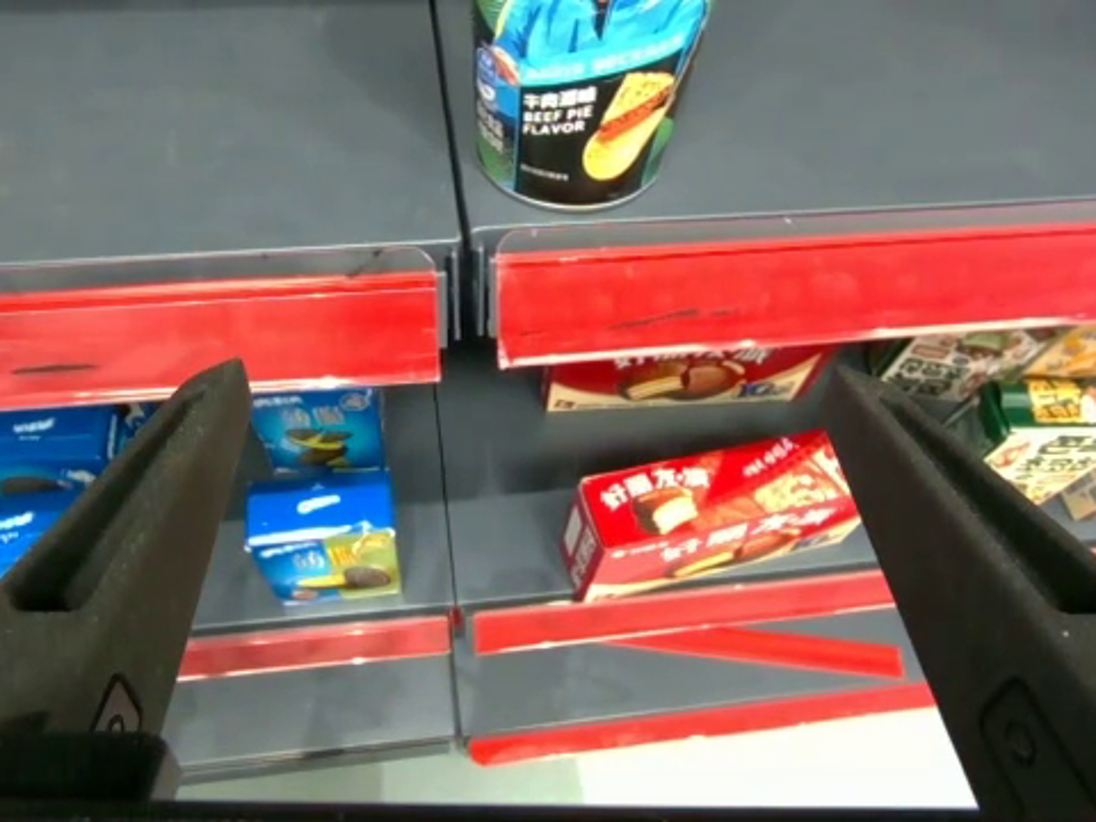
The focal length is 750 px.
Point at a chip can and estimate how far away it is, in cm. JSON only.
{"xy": [578, 58], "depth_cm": 20.6}
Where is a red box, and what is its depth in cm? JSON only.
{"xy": [686, 517], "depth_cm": 52.1}
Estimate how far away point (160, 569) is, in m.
0.092
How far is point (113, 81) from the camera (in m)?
0.279
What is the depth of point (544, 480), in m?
0.650
